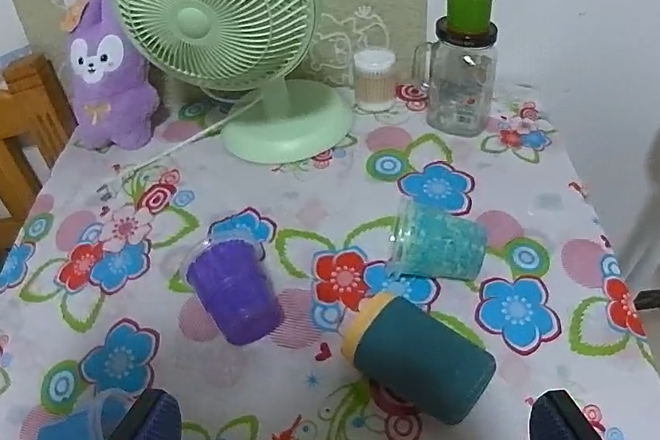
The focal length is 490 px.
The teal-green glitter cup at (435,245): how wide in cm? A rough figure will do. Tell me briefly.
roughly 6 cm
The purple cup at (227,276): how wide in cm? A rough figure will do. Tell me briefly.
roughly 6 cm
What would the purple cup at (227,276) measure tip to tip in cm? A rough figure will do. Tell me briefly.
It's about 10 cm long.
For this image, determine the depth of the teal-green glitter cup at (435,245). In cm, please. A rough figure will do. Tell me briefly.
Around 42 cm.
If you measured the teal-green glitter cup at (435,245) with a tape, what would you get along its longest side in cm? A rough figure will do. Tell me briefly.
9 cm, roughly.
